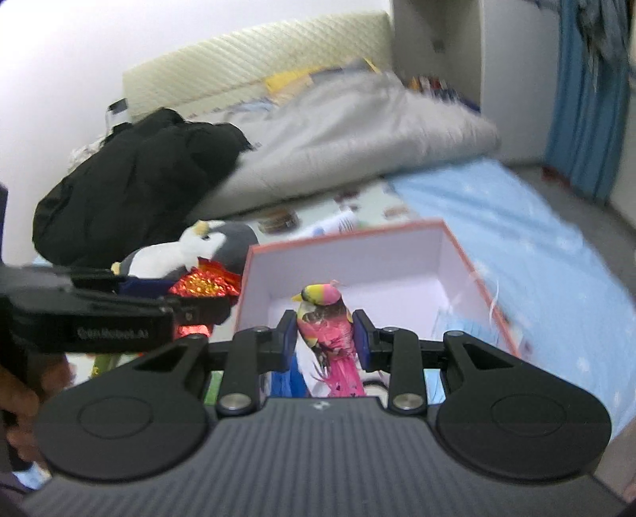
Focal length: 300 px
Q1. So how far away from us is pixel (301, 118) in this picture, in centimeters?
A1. Around 97.5 centimeters.

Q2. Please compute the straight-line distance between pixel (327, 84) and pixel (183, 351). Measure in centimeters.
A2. Around 137.8 centimeters.

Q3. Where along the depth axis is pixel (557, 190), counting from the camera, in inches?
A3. Around 63.0 inches.

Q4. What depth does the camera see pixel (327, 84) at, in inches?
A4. Around 47.8 inches.

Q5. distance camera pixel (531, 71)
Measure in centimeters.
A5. Around 130.2 centimeters.

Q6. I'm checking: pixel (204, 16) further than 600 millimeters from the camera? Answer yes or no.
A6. Yes.

